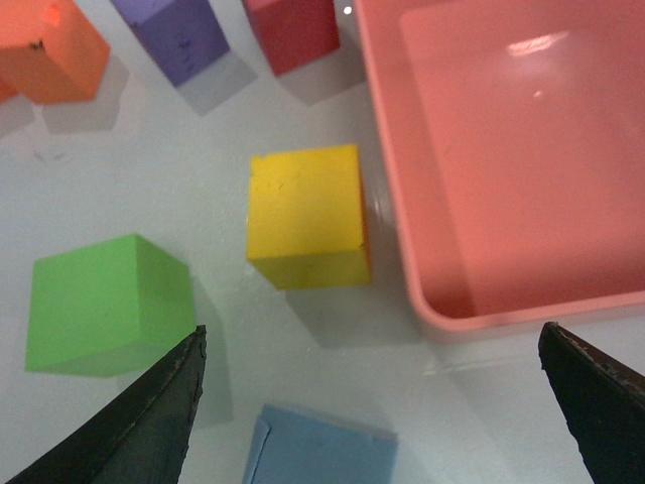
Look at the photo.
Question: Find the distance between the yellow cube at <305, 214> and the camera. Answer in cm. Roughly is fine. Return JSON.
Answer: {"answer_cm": 21}

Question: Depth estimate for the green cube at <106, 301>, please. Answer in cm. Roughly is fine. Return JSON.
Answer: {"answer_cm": 20}

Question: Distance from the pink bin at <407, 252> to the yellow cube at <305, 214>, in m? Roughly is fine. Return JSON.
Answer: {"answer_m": 0.08}

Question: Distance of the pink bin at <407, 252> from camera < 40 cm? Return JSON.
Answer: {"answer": true}

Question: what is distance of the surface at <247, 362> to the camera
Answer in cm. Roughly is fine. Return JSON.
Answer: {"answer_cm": 25}

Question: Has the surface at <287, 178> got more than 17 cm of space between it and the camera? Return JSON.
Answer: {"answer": true}

